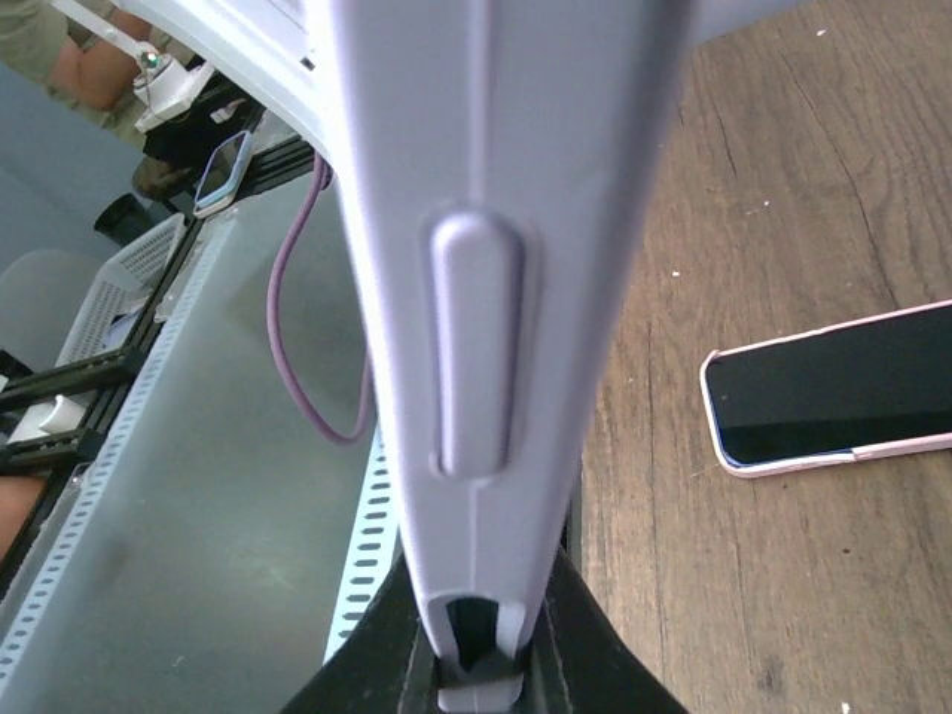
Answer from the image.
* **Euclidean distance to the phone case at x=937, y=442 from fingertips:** 0.274 m
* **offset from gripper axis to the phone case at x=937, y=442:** right 0.212 m, then down 0.077 m
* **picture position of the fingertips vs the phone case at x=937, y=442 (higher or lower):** lower
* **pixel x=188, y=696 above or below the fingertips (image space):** below
